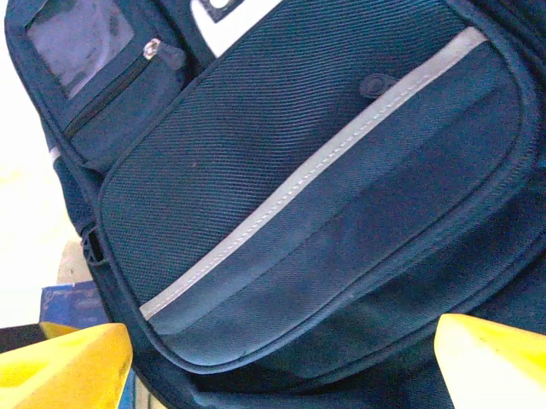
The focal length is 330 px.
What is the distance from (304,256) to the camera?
0.531 feet

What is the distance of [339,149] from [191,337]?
0.134m

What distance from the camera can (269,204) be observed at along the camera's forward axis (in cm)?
17.4

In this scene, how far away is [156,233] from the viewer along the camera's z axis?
21.5 centimetres

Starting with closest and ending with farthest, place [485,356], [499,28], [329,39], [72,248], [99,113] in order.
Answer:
[485,356] → [499,28] → [329,39] → [99,113] → [72,248]

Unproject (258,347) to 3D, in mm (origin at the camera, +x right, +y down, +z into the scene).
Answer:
(-9, 74, 172)

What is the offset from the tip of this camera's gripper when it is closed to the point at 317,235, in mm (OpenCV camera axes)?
(19, -22, 67)

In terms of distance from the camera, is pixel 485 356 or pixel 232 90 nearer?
pixel 485 356

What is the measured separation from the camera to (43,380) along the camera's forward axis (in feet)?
0.207

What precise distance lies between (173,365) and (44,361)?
15.8 cm

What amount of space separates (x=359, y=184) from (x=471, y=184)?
4.6 centimetres

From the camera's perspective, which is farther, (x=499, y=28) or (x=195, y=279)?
(x=195, y=279)

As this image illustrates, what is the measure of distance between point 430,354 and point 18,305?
1.371 feet

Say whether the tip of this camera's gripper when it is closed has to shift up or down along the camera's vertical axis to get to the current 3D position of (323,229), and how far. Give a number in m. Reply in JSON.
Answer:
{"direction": "up", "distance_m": 0.025}

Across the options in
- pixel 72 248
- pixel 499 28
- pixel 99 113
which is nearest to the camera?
pixel 499 28

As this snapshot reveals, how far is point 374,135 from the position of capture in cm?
15.2

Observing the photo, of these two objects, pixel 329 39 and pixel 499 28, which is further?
pixel 329 39

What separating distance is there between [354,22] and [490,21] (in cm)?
6.2

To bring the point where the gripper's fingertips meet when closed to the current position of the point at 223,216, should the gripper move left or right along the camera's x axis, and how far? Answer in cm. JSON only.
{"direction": "left", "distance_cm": 3.1}

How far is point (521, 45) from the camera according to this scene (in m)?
0.144

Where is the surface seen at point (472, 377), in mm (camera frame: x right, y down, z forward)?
(46, 41, 77)

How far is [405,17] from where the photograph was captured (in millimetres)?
159

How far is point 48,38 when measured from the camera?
0.279 metres

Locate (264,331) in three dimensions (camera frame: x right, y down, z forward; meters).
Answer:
(-0.005, 0.065, 0.170)

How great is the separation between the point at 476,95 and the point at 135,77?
22.6 cm

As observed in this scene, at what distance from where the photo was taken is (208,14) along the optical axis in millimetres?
224

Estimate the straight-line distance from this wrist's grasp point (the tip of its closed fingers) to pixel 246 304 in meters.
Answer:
0.086
